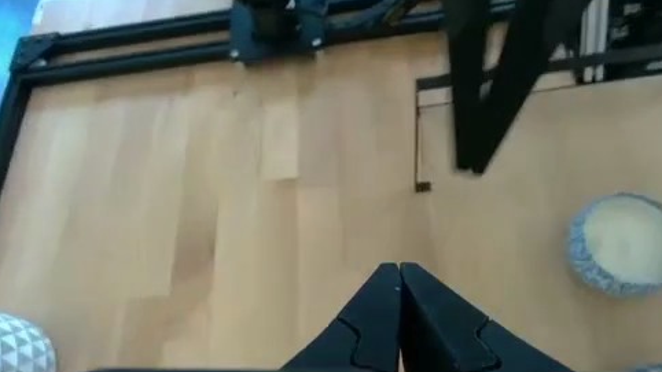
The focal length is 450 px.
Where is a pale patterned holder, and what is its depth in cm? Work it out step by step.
Pixel: (626, 243)
Opposite edges: (628, 194), (628, 295)
Size in the image = 295 - 194 = 101 px
Physical size ~ 6.3 cm
Distance = focal length * physical size / size in the image = 450 * 6.3 / 101 = 28.1 cm
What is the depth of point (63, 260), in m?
0.504
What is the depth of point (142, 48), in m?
0.619
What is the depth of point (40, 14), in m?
0.672
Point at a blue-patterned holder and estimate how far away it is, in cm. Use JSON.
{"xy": [592, 273], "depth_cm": 26.0}
